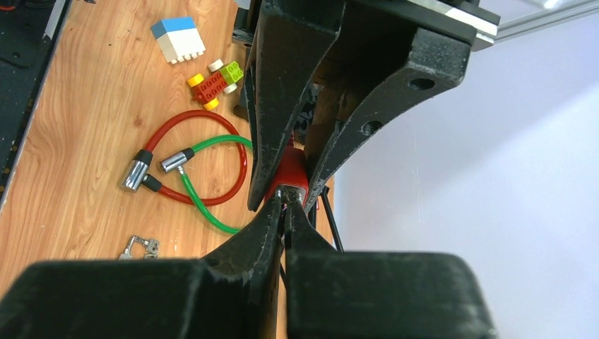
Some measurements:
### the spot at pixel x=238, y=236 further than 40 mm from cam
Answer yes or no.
Yes.

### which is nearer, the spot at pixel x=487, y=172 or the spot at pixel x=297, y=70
The spot at pixel x=297, y=70 is closest.

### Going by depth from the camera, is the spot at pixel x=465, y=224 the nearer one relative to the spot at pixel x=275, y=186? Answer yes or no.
No.

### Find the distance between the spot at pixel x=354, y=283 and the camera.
About 32 mm.

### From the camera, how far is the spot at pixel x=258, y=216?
Somewhere near 114 mm.

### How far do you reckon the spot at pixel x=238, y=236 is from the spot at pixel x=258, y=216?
Straight line: 20 mm.

